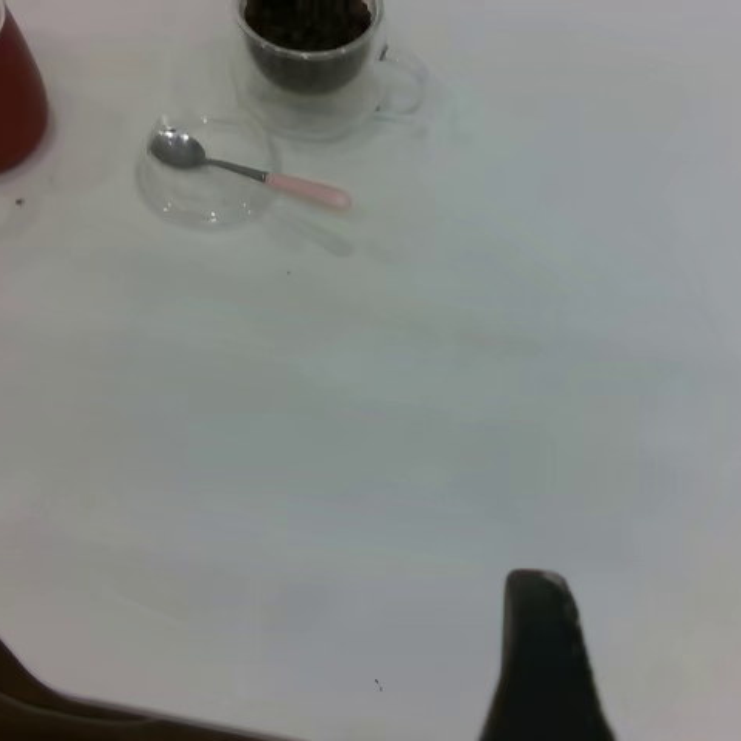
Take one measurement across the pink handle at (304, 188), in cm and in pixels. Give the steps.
Physical size ≈ 5.4 cm
Edges: (267, 176), (351, 203)
Apparent size = √((351 - 267)² + (203 - 176)²) = 88 px
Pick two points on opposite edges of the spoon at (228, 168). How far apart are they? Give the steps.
Physical size ≈ 12.5 cm
Edges: (152, 140), (340, 209)
Apparent size = √((340 - 152)² + (209 - 140)²) = 200 px
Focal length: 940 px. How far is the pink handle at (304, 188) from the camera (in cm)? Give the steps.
Distance = focal length · physical size / apparent size = 940 · 5.4 / 88 = 57.7 cm
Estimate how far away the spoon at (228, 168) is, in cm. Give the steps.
Distance = focal length · physical size / apparent size = 940 · 12.5 / 200 = 58.8 cm
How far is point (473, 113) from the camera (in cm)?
61.0
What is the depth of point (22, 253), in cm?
53.8
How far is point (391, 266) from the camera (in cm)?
55.2
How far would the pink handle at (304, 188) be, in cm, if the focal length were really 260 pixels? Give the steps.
Distance = focal length · physical size / apparent size = 260 · 5.4 / 88 = 16.0 cm
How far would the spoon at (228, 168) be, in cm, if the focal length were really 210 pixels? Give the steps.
Distance = focal length · physical size / apparent size = 210 · 12.5 / 200 = 13.1 cm
